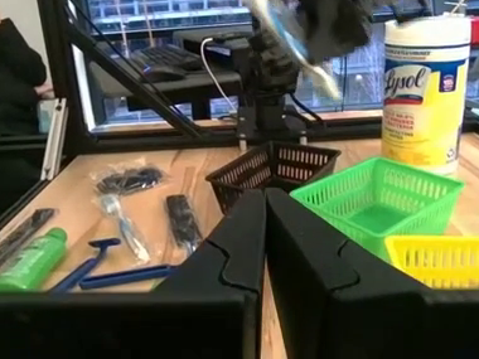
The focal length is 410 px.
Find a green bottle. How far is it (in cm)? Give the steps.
Position in the image: (27, 272)
Edge pixels: (20, 253), (45, 278)
Apparent span = sqrt((45 - 20)^2 + (278 - 253)^2) = 35 px
Physical span ≈ 3.5 cm
Depth = focal length * physical span / apparent span = 410 * 3.5 / 35 = 41.0 cm
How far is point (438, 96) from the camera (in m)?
0.53
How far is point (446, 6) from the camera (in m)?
2.88
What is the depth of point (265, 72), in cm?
69.6
